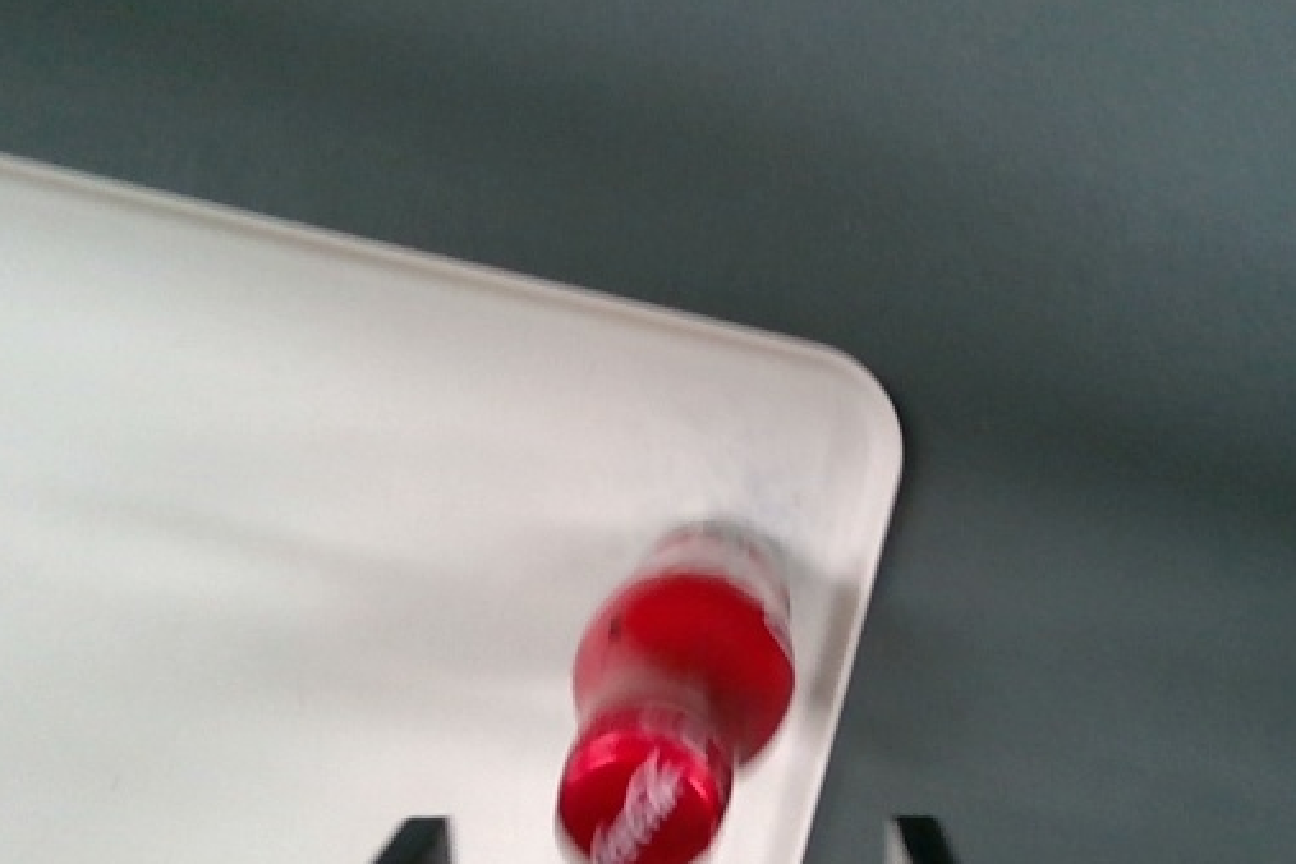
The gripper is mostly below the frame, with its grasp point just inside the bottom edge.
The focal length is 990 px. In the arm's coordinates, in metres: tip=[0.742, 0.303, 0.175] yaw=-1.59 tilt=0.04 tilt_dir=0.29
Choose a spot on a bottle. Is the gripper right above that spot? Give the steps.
Bottle: pixel (668, 694)
Spot straight below the gripper: (663, 826)
Error right in the picture ≈ 0.000 m
Error up in the picture ≈ 0.018 m
Picture right, in the arm's axes = (cos(yaw), sin(yaw)) = (cos(-1.59), sin(-1.59)) = (-0.019, -1.000)
Picture up, in the arm's axes = (-sin(yaw), cos(yaw)) = (1.000, -0.019)
Move = error right * picture right + error up * picture up = 0.000 * (-0.019, -1.000) + 0.018 * (1.000, -0.019) = (0.018, 0.000) m
New position = tip + move = (0.742, 0.303) + (0.018, 0.000) = (0.760, 0.303) m
Length of the move = sqrt(0.018^2 + 0.000^2) = 0.018 m
Lined up (within 0.02 m)? 0.018 < 0.02, so yes
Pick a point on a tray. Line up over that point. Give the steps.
Tray: pixel (274, 492)
Spot straight below the gripper: (663, 826)
Error right in the picture ≈ -0.144 m
Error up in the picture ≈ 0.049 m
Picture right, in the arm's axes = (cos(yaw), sin(yaw)) = (cos(-1.59), sin(-1.59)) = (-0.019, -1.000)
Picture up, in the arm's axes = (-sin(yaw), cos(yaw)) = (1.000, -0.019)
Move = error right * picture right + error up * picture up = -0.144 * (-0.019, -1.000) + 0.049 * (1.000, -0.019) = (0.052, 0.143) m
New position = tip + move = (0.742, 0.303) + (0.052, 0.143) = (0.794, 0.446) m
Length of the move = sqrt(0.052^2 + 0.143^2) = 0.152 m
Lined up to begin with (within 0.02 m)? 0.152 >= 0.02, so no
